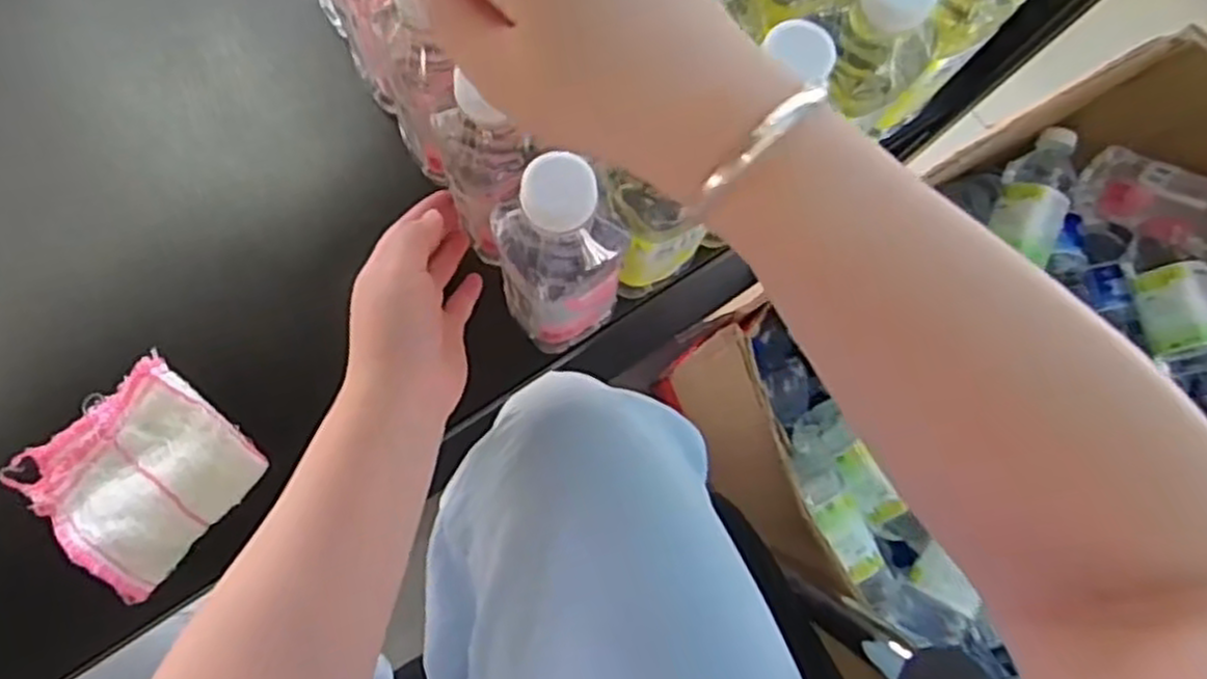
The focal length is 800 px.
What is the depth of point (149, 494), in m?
0.436
